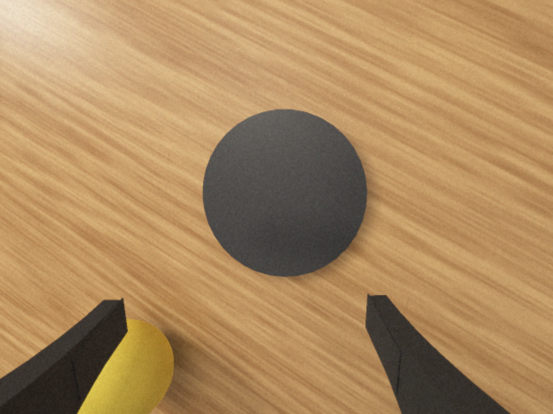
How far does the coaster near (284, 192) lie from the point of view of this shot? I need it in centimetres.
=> 19.5 cm or so.
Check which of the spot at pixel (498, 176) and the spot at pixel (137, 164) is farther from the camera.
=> The spot at pixel (137, 164) lies farther out.
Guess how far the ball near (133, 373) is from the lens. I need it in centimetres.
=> It's about 17.6 cm away.
